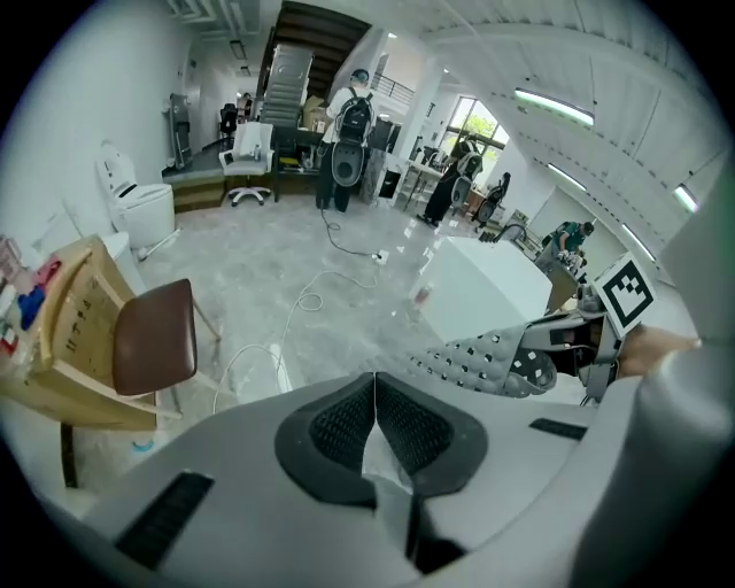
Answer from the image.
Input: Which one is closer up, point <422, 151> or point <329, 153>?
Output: For point <422, 151> versus point <329, 153>, closer to the camera is point <329, 153>.
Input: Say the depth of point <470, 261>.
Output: From the viewpoint of this photo, point <470, 261> is 92 cm away.
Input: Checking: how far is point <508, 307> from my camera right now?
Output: As far as I can tell, point <508, 307> is 77 cm from the camera.
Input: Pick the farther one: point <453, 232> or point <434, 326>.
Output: Looking at point <453, 232> and point <434, 326>, the one further back is point <453, 232>.
